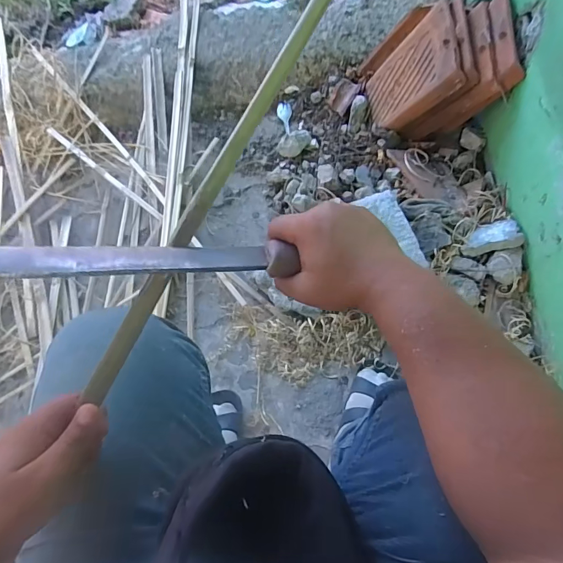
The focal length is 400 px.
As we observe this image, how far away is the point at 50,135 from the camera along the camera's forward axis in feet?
3.348

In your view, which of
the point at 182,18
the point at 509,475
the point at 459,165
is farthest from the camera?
the point at 182,18

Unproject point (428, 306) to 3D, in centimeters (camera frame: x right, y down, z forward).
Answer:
(10.7, 1.9, 28.7)

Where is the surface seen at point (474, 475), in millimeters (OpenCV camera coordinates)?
(126, 127, 246)

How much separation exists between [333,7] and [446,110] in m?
0.421

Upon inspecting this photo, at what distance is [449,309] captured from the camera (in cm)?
28.2

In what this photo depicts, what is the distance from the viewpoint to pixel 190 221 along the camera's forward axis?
35.6 cm

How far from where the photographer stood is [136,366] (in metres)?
0.399

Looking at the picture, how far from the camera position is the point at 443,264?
80.5 centimetres

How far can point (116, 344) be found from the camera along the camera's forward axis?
0.340 meters

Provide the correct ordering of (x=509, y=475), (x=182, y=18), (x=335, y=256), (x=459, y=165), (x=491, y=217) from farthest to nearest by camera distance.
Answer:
(x=182, y=18)
(x=459, y=165)
(x=491, y=217)
(x=335, y=256)
(x=509, y=475)

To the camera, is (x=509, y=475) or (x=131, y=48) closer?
(x=509, y=475)

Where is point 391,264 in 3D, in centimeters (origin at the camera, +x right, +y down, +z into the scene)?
(8.5, -1.2, 30.7)

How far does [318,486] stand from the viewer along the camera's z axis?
292mm

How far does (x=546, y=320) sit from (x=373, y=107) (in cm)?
61.1

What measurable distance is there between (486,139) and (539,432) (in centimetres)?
83.3

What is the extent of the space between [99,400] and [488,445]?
297mm

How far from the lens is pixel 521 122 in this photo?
75.9cm

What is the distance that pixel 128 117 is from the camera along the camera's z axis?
1.101 m

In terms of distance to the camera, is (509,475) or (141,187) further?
(141,187)

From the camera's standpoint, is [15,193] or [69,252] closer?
[69,252]

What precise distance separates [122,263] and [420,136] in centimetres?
83.4

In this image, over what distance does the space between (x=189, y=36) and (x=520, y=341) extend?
3.454 feet
